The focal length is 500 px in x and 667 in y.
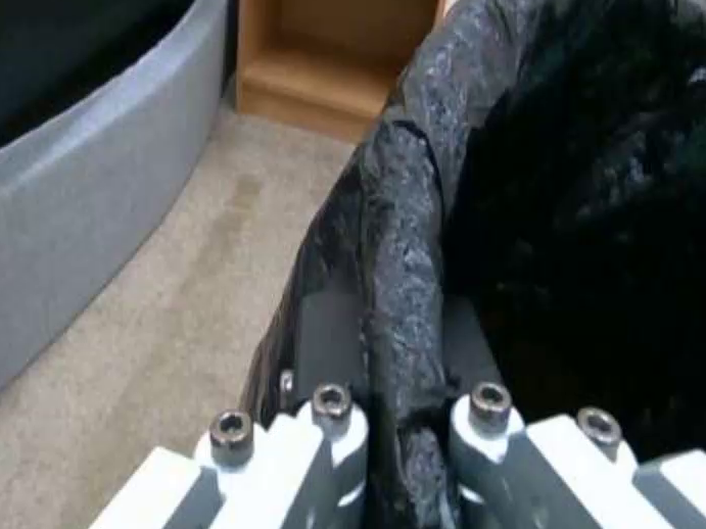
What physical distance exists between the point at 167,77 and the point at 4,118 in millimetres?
259

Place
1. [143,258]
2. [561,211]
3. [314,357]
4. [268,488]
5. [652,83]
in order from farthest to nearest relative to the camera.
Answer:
[143,258]
[561,211]
[652,83]
[314,357]
[268,488]

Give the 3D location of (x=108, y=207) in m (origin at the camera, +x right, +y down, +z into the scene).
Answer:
(-0.323, -0.056, 0.648)

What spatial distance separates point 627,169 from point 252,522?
17.7 centimetres

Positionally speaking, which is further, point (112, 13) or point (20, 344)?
point (112, 13)

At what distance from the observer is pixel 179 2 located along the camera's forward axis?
0.840 meters

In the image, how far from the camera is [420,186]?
0.114 meters

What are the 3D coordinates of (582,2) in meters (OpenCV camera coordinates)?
(0.069, -0.059, 0.155)

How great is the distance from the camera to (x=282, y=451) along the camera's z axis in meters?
0.078

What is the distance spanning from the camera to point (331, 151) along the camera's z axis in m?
1.054

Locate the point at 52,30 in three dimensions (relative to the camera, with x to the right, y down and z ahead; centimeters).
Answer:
(-33.9, -19.9, 55.3)

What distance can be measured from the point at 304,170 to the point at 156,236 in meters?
0.321

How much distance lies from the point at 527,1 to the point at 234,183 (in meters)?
0.809

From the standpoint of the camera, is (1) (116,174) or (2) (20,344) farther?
(1) (116,174)

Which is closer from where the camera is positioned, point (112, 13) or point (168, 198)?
point (112, 13)

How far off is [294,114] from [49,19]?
1.903 ft

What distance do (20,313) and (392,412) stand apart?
1.940 feet

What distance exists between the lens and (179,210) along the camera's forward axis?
2.702 ft

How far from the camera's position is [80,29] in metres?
0.595

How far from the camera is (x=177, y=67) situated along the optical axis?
0.762 meters

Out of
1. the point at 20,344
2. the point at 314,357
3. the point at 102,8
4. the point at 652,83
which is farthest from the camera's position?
the point at 102,8

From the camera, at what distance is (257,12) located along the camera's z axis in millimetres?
1077

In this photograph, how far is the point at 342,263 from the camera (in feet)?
0.390
